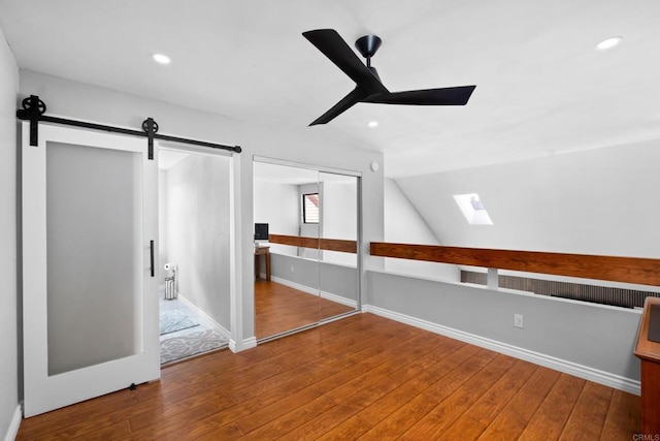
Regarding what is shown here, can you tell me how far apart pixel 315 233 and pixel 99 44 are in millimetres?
2749

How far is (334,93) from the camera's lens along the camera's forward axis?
2535mm

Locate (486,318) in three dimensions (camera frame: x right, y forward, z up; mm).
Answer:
(1602, 3125, -1005)

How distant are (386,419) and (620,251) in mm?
5689

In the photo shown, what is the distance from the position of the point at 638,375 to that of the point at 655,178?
3.30 m

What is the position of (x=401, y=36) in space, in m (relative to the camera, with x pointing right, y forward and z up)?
(0.41, 1.76, 1.06)

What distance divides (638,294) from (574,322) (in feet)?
17.4

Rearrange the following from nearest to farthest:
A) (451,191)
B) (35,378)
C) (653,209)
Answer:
(35,378)
(653,209)
(451,191)

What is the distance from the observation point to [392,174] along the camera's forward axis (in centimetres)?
656

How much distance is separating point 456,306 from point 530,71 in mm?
2329

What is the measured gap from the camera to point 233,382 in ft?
8.20

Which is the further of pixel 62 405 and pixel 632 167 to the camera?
pixel 632 167

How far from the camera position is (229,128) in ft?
10.1

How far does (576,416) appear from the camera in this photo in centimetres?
203

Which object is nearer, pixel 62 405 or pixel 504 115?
pixel 62 405

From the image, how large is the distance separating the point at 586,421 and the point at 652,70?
8.11 ft

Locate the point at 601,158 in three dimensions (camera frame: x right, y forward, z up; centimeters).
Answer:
(384, 431, 87)

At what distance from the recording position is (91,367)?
7.60 feet

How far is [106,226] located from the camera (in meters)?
2.44

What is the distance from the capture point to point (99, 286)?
94.7 inches

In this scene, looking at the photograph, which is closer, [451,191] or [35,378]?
[35,378]

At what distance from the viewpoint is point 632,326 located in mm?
2314

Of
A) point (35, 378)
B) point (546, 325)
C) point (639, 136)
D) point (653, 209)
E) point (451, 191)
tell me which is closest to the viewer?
point (35, 378)
